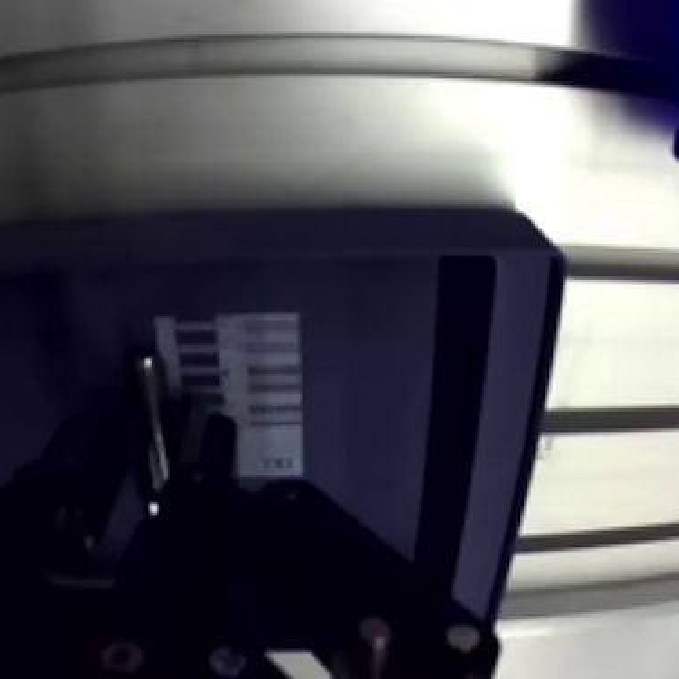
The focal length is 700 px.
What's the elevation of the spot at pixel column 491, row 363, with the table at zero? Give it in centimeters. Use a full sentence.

The spot at pixel column 491, row 363 is 2.9 centimetres above the table.

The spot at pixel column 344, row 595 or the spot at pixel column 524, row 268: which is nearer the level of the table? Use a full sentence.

The one that's lower is the spot at pixel column 524, row 268.

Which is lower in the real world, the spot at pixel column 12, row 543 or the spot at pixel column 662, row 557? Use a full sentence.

Of the spot at pixel column 12, row 543 and the spot at pixel column 662, row 557, the spot at pixel column 662, row 557 is lower.

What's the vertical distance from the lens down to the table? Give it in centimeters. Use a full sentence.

The lens's height over the table is 16.0 centimetres.

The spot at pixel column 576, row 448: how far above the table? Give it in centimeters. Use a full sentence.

Relative to the table, the height of the spot at pixel column 576, row 448 is 0.0 centimetres.

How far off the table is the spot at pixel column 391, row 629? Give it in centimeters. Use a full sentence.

The spot at pixel column 391, row 629 is 9.6 centimetres above the table.

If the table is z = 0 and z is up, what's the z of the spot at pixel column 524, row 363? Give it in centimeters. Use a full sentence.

Relative to the table, the height of the spot at pixel column 524, row 363 is 2.9 centimetres.

